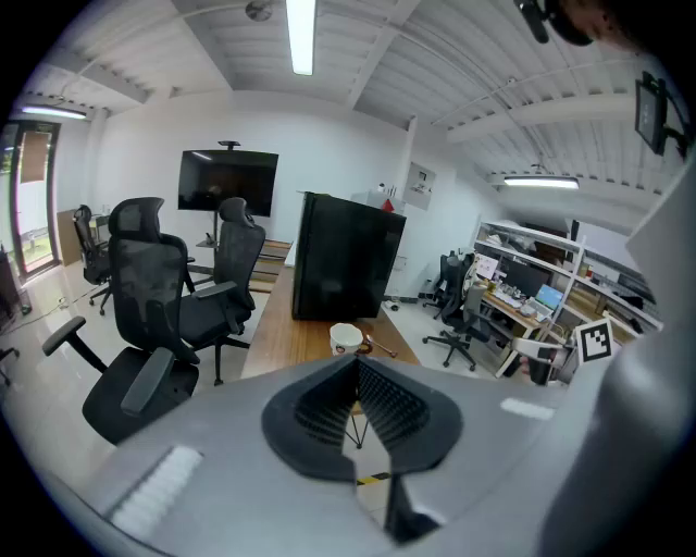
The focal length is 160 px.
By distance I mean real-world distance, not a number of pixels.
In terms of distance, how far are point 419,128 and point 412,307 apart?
2717mm

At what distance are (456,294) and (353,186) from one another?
5.880 feet

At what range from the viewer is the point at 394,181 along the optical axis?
2.087m

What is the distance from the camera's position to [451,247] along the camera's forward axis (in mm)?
2612

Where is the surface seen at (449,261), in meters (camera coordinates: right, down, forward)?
(1.072, -0.162, 1.623)

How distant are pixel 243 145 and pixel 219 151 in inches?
17.50

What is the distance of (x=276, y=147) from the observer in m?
1.630

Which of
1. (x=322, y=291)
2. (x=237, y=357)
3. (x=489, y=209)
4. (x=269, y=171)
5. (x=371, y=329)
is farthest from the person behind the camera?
(x=489, y=209)

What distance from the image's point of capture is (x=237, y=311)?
0.948 m

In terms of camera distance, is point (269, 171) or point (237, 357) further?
point (269, 171)

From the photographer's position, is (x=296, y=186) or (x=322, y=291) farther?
(x=296, y=186)

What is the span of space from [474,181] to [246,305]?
12.403 ft

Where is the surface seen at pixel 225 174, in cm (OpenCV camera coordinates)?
(-132.7, -108.5, 132.8)

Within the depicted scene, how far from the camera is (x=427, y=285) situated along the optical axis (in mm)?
2762

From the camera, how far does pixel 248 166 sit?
4.495 feet

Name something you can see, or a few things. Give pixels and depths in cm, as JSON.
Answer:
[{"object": "white wall", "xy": [426, 234], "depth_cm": 235.5}, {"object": "notice", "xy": [419, 186], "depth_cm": 203.3}]

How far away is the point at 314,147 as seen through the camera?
5.679ft

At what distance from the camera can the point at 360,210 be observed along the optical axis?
528 millimetres
